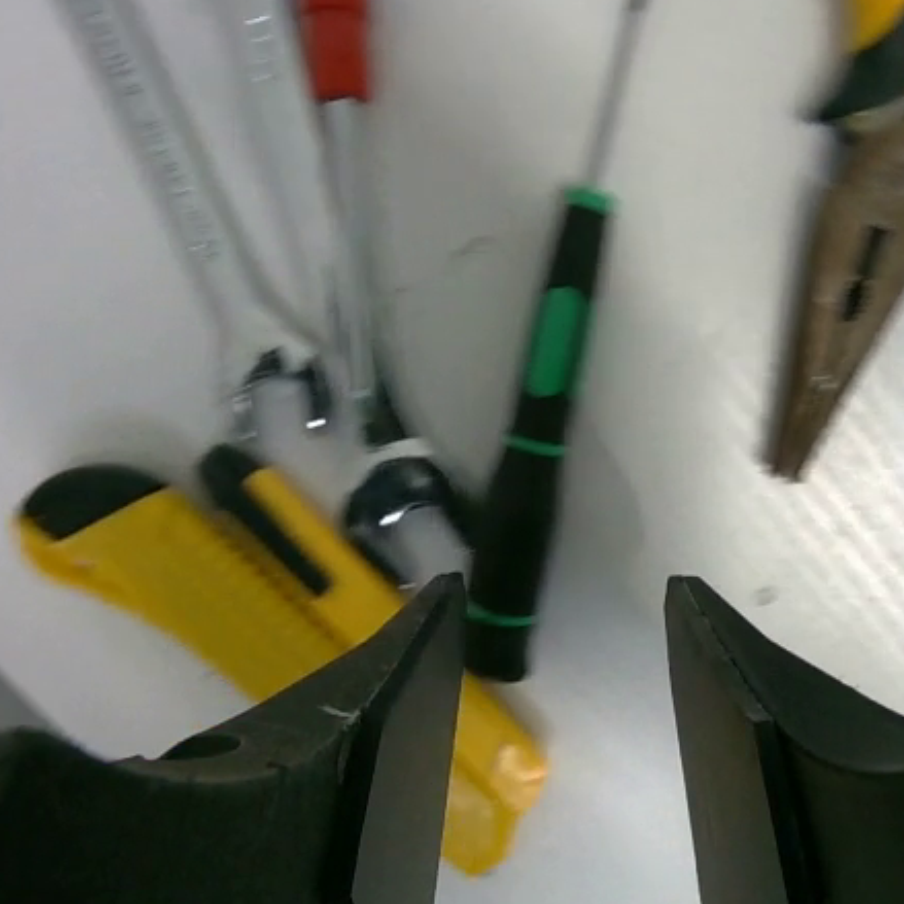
Should the yellow plastic utility knife at 266,565 go down or up in the frame in order to reach the yellow-handled pliers at 863,256? -> up
Horizontally, relative to the yellow-handled pliers at 863,256, is the yellow plastic utility knife at 266,565 left or right in the picture? -> left
Would moving the gripper ahead by 2 cm leave its fingertips short of the yellow-handled pliers at 863,256? -> yes
